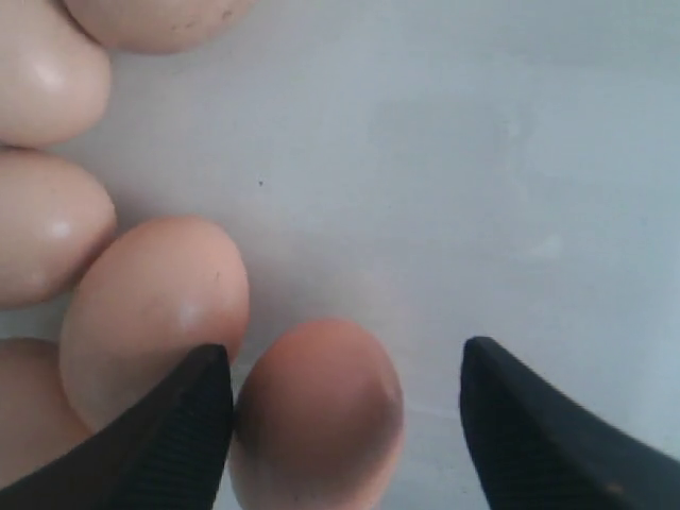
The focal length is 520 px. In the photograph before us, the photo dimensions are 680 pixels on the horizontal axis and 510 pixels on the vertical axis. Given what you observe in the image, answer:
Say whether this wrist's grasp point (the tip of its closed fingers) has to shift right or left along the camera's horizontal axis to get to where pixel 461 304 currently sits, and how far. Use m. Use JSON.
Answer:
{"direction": "right", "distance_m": 0.034}

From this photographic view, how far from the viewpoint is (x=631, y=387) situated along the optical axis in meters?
0.151

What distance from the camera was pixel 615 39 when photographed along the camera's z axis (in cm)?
13.5

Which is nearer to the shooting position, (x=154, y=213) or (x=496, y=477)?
(x=496, y=477)

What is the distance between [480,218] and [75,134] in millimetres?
108

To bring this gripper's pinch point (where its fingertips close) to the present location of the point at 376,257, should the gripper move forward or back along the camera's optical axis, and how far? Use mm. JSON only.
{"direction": "forward", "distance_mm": 33}

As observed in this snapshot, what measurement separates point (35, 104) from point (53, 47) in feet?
0.043

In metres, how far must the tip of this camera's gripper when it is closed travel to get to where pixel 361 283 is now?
0.041

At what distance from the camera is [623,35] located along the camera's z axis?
0.135 m

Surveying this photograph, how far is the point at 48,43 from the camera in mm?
116

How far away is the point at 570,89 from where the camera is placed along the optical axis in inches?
5.46

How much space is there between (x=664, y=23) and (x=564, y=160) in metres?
0.041

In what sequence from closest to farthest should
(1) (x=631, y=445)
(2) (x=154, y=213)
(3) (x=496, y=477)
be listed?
(1) (x=631, y=445) → (3) (x=496, y=477) → (2) (x=154, y=213)

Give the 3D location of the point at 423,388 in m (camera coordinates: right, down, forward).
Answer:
(0.026, 0.047, 0.159)

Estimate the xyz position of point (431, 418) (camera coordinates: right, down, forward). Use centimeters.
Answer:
(2.8, 5.6, 16.1)

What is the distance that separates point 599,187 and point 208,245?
0.104 meters

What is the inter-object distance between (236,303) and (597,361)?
103 millimetres

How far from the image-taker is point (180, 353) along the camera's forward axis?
4.48 inches

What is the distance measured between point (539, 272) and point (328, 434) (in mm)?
77

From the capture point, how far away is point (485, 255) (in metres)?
0.149

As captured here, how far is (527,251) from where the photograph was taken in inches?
5.79

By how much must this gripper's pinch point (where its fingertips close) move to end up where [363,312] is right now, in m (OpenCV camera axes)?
(0.006, -0.010, 0.037)

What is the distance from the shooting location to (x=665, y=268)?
144 millimetres

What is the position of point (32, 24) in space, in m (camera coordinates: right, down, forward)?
(-0.066, -0.045, 0.113)

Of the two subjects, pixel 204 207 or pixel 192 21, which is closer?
pixel 192 21

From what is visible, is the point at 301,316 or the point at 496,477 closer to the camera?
the point at 496,477

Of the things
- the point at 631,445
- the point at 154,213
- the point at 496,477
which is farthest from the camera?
the point at 154,213
